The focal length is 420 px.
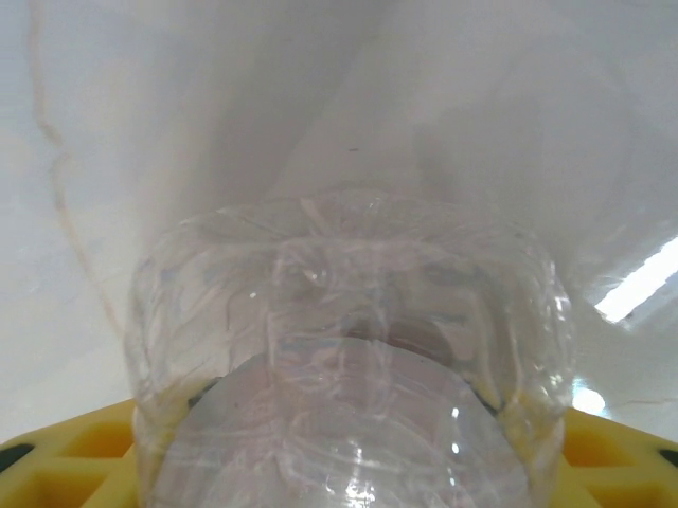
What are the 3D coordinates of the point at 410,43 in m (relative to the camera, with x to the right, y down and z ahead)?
(0.016, -0.045, 0.088)

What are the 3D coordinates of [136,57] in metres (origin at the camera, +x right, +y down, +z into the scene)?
(-0.052, -0.051, 0.107)

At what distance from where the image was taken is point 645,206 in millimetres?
82

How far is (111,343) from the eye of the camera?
133 mm

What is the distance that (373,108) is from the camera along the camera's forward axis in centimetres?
9.3

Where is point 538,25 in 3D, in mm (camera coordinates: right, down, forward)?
(39, -45, 81)

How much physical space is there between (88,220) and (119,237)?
12mm

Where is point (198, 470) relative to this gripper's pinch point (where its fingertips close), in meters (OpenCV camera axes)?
(-0.021, -0.003, -0.036)

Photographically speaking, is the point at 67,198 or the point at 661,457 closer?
the point at 661,457

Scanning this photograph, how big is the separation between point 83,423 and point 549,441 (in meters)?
0.078

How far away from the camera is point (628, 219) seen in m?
0.084

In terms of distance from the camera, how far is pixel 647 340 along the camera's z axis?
0.088 meters

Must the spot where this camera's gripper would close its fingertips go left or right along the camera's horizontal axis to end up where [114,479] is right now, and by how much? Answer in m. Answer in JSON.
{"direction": "left", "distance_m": 0.032}

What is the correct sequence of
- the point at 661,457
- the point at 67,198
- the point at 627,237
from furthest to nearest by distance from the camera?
the point at 67,198 → the point at 627,237 → the point at 661,457

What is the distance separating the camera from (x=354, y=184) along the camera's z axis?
0.098 meters

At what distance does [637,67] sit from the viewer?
0.078 metres

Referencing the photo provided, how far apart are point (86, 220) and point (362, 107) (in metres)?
0.090

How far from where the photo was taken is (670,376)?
88 mm

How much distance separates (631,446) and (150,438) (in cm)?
7.7

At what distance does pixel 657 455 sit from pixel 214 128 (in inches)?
4.31

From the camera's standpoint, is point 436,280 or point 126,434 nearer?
point 126,434

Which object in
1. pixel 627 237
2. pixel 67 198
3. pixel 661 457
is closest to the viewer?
pixel 661 457

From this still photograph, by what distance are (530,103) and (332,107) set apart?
0.042 m

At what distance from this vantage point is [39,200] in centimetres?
12.8

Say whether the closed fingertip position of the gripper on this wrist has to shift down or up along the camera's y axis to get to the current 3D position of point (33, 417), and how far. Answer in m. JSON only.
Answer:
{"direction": "down", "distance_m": 0.027}

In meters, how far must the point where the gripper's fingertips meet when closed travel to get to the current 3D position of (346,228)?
0.040
